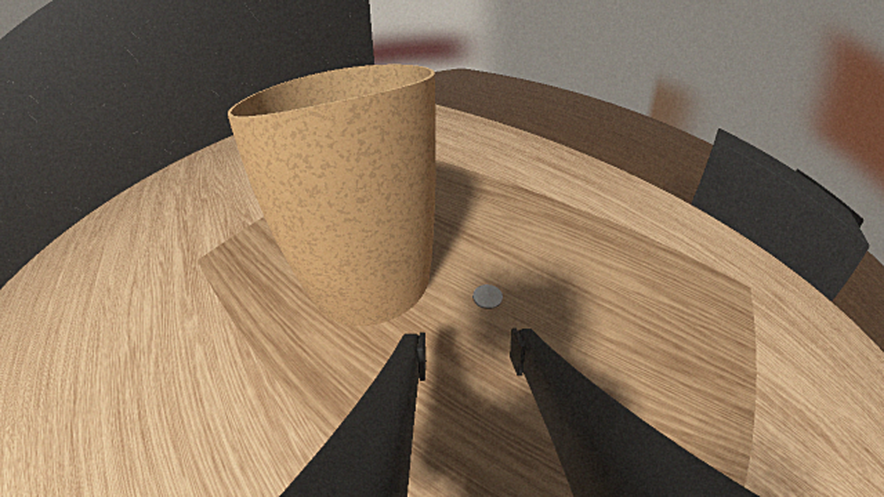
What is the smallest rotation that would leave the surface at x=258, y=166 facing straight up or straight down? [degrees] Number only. 88
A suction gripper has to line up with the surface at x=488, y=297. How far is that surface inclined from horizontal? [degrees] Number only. 0
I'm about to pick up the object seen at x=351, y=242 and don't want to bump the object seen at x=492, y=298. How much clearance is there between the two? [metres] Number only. 0.029
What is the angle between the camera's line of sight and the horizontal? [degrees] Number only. 41
